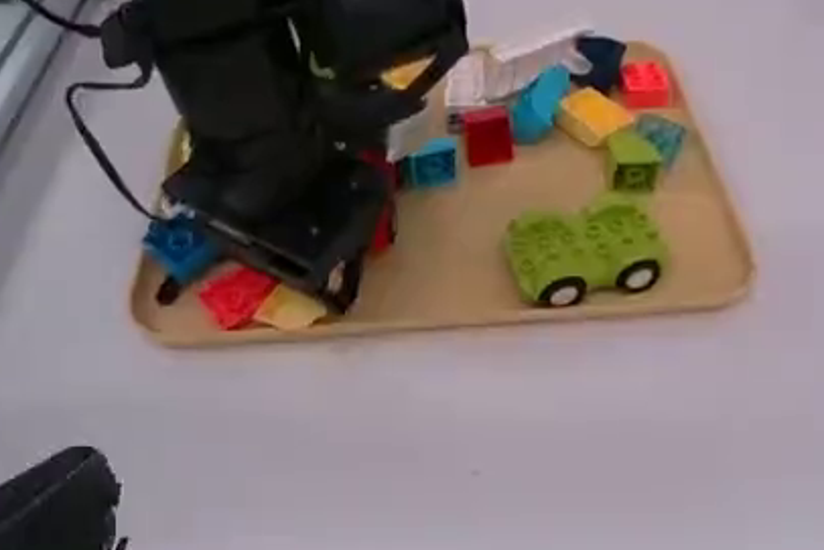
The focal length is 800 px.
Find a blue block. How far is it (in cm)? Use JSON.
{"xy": [175, 242], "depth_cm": 47.4}
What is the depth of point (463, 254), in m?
0.51
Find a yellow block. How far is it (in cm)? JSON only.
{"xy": [591, 116], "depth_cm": 56.9}
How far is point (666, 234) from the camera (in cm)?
52.2
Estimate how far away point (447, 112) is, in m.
0.59
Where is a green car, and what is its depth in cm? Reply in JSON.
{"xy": [563, 256], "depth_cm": 47.6}
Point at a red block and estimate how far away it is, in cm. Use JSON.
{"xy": [486, 126], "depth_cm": 55.3}
